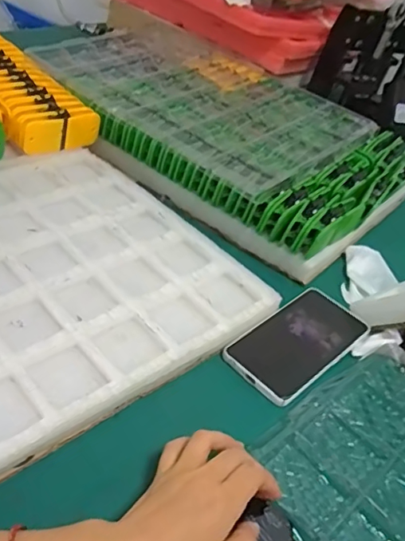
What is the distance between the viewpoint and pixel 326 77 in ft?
3.316

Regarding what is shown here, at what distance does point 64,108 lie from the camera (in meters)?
0.679

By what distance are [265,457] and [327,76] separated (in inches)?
30.94

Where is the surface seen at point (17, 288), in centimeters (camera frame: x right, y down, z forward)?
(-18.2, 1.8, 47.3)

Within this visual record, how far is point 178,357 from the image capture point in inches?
18.23

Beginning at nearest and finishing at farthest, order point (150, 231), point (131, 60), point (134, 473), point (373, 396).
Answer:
point (134, 473) < point (373, 396) < point (150, 231) < point (131, 60)

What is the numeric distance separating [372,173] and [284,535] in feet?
1.699

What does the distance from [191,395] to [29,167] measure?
370mm

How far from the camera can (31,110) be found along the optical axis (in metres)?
0.660

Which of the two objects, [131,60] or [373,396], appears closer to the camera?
[373,396]

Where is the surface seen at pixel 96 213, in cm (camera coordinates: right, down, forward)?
(-13.0, -6.8, 59.9)

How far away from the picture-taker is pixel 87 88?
28.90 inches

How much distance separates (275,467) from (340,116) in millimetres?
598

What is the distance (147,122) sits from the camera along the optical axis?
0.701m

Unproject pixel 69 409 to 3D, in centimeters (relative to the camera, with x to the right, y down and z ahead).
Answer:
(-10.8, 11.2, 39.0)

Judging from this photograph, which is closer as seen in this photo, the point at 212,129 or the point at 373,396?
the point at 373,396

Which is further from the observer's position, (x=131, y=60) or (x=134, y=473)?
(x=131, y=60)

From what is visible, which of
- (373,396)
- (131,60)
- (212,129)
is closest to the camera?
(373,396)

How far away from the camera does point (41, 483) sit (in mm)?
368

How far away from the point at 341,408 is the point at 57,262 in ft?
1.022

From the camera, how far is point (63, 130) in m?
0.673

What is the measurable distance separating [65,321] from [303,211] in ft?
1.032

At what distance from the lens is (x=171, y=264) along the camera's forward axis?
22.35 inches
